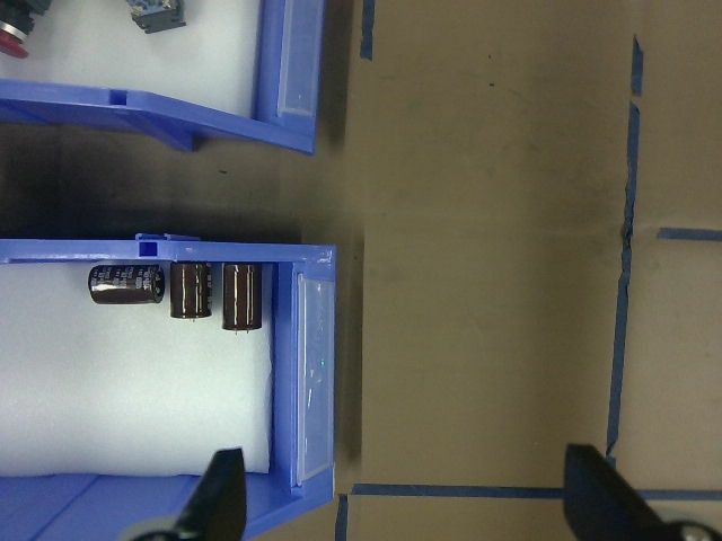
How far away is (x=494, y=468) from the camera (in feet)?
1.51

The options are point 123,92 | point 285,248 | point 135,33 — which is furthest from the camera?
point 135,33

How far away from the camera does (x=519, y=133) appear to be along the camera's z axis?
0.45 metres

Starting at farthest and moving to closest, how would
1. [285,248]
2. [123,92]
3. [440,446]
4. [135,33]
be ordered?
[440,446], [135,33], [285,248], [123,92]

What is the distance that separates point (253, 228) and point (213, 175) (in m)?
0.06

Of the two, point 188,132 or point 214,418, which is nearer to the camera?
point 188,132

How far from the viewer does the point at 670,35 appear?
0.45 m

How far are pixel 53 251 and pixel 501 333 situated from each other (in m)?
0.34

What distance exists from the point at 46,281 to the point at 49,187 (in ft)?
0.26

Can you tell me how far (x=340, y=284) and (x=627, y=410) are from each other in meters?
0.28

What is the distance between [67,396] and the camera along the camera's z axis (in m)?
0.41

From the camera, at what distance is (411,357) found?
45.1 centimetres

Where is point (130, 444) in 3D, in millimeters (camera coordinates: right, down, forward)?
(-191, 142, 422)

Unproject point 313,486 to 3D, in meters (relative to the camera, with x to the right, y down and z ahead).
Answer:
(-0.038, 0.158, 0.381)

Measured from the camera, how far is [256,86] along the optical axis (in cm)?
41.4

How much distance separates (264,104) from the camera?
39.7 cm

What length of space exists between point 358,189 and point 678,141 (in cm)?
28.4

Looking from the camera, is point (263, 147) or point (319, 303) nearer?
point (319, 303)

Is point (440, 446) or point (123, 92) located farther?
point (440, 446)

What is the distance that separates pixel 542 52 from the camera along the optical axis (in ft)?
1.46

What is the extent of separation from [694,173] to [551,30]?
6.97 inches

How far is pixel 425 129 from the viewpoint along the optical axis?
1.453ft

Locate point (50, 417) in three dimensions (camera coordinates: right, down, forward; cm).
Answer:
(-24.9, 11.7, 41.1)
